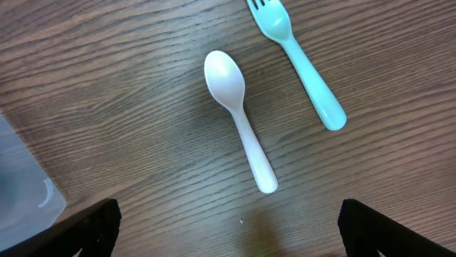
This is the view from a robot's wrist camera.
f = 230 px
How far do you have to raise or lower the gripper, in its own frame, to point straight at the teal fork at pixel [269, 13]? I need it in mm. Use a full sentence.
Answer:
For the arm to point straight at the teal fork at pixel [269, 13], its up/down shift in gripper coordinates is 77mm up.
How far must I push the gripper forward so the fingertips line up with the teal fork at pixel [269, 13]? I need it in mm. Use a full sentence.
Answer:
In the pointing direction, the distance still to close between the jaws and the teal fork at pixel [269, 13] is 140mm.
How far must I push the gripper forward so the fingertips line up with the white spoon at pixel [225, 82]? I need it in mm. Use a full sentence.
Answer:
In the pointing direction, the distance still to close between the jaws and the white spoon at pixel [225, 82] is 129mm.
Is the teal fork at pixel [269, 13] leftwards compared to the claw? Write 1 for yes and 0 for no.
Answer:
0
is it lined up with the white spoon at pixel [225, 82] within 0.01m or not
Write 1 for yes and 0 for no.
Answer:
0
